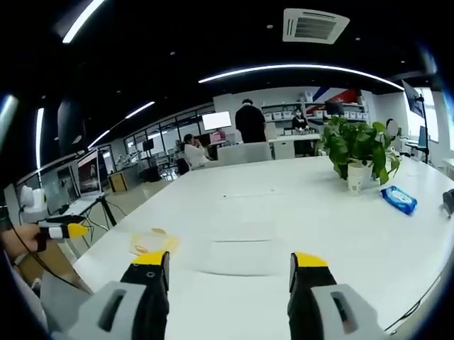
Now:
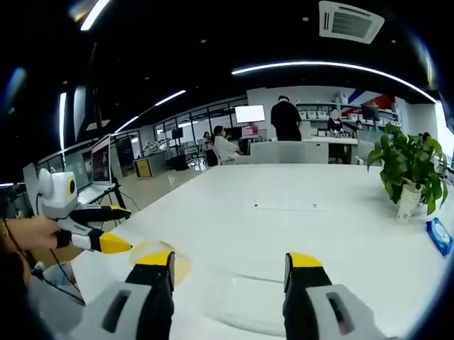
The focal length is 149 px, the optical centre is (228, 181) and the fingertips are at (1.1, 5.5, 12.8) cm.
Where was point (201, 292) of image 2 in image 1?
[190, 256]
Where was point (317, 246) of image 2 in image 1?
[277, 219]
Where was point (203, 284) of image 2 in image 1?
[191, 251]
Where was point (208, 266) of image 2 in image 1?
[193, 239]
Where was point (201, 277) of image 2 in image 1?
[189, 246]
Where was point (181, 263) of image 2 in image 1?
[172, 241]
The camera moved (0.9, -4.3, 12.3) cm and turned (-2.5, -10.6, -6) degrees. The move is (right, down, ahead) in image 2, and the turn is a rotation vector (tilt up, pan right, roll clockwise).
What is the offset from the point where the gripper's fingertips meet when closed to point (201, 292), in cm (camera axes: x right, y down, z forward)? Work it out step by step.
In image 1: (190, 256)
Lens distortion: too large to triangulate
Depth by eye ≈ 22.1 cm
Right of the camera ≈ -5.1 cm
Down from the camera ≈ 20.8 cm
From the fingertips = (right, down, depth) − fingertips = (-5.1, 20.8, 22.1) − (1.1, 5.5, 12.8) = (-6.2, 15.3, 9.3) cm
Between the fingers? no
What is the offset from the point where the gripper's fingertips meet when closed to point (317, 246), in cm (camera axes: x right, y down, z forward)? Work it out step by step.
In image 1: (277, 219)
Lens distortion: too large to triangulate
Depth by eye ≈ 27.8 cm
Right of the camera ≈ 20.8 cm
Down from the camera ≈ 15.0 cm
From the fingertips = (right, down, depth) − fingertips = (20.8, 15.0, 27.8) − (1.1, 5.5, 12.8) = (19.7, 9.5, 15.0) cm
Between the fingers? no
